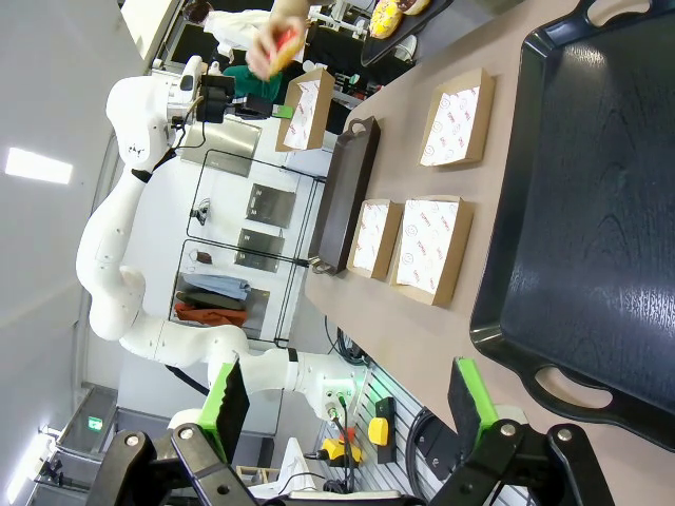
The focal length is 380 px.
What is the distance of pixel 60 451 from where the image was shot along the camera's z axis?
2367mm

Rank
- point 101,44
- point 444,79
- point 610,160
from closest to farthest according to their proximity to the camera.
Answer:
1. point 610,160
2. point 444,79
3. point 101,44

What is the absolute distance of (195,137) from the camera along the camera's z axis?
12.698ft

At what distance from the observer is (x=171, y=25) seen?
3.524 metres

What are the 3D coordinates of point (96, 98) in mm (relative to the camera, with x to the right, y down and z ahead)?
(-2125, -1408, 2615)

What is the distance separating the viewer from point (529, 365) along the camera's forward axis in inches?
12.38

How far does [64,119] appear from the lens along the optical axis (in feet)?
7.202

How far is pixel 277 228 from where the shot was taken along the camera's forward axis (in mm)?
4297

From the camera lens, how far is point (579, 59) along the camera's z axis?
31.8 cm

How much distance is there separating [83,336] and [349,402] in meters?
3.776

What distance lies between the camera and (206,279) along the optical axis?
4.046 meters

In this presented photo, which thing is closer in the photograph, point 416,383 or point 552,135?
point 552,135

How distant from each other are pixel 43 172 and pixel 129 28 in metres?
1.624

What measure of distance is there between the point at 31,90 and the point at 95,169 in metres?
1.551

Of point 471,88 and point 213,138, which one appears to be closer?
point 471,88

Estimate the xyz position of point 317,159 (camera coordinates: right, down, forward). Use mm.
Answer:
(-284, -1174, 4303)

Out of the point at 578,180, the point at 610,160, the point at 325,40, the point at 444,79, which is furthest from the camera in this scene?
the point at 325,40

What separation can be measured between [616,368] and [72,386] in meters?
4.576

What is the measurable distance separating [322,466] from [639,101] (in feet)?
3.533

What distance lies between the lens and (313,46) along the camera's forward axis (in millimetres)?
2081

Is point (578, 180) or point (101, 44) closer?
point (578, 180)

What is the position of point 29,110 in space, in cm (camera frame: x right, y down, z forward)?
(-194.6, -94.0, 166.1)

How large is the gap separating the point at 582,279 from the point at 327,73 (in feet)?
1.625
